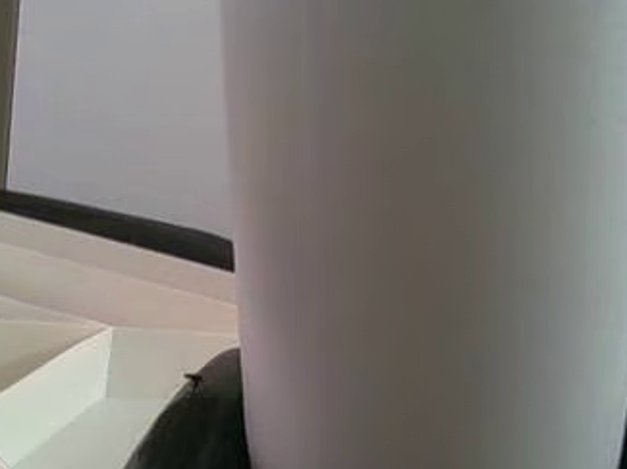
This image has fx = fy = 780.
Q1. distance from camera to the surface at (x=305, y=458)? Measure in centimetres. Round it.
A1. 6

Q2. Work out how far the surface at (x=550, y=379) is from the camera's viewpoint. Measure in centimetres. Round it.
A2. 6

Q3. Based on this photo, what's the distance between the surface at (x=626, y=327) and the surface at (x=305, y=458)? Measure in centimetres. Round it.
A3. 3

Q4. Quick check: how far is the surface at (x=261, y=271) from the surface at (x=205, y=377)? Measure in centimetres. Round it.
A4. 2

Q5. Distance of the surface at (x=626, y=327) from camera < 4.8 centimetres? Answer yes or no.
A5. no

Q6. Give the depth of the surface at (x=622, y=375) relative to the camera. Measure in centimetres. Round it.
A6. 6

